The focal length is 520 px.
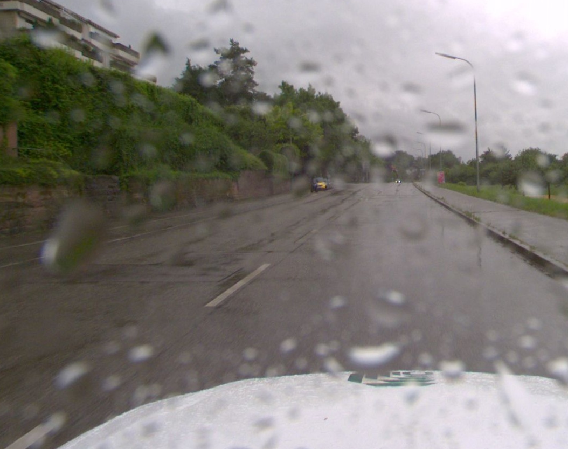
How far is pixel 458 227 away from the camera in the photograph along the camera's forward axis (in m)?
14.2

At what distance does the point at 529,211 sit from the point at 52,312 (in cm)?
1470

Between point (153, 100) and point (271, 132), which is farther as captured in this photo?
point (271, 132)

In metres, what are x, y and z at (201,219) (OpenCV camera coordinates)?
(-2.61, -0.23, 18.79)

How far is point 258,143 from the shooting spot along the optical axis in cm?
5529

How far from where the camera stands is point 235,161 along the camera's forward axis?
32351mm

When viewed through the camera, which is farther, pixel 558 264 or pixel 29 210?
pixel 29 210

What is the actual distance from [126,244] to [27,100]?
29.9ft

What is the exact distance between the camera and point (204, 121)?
103 ft

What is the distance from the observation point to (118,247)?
12.5 m

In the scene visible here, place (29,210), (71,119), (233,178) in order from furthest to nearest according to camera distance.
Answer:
(233,178)
(71,119)
(29,210)

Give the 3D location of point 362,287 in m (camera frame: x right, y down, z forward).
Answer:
(1.11, 0.83, 7.12)

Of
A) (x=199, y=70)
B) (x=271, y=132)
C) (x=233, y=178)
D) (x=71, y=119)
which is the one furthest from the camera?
(x=199, y=70)

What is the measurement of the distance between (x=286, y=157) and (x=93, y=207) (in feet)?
124

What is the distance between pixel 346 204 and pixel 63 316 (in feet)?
70.5

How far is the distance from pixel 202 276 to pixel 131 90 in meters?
16.3

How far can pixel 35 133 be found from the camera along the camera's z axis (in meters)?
18.9

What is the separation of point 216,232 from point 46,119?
8.11 meters

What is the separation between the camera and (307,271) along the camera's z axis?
28.0ft

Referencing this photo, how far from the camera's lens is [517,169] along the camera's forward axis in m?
66.8

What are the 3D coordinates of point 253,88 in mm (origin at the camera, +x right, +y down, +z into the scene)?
(-3809, -18605, 72554)

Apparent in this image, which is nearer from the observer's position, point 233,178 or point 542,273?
point 542,273

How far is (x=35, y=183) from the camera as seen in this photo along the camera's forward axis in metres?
15.7
